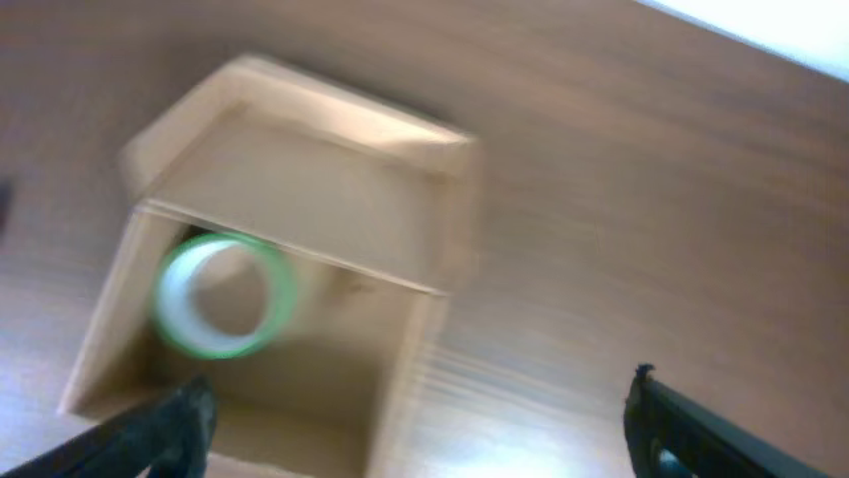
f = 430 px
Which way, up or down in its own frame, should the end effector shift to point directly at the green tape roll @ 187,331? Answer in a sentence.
The gripper should go down.
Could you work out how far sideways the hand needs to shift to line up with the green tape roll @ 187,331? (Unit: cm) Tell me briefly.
From here, 18.4 cm to the left.
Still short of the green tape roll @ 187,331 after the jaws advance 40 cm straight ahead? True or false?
false
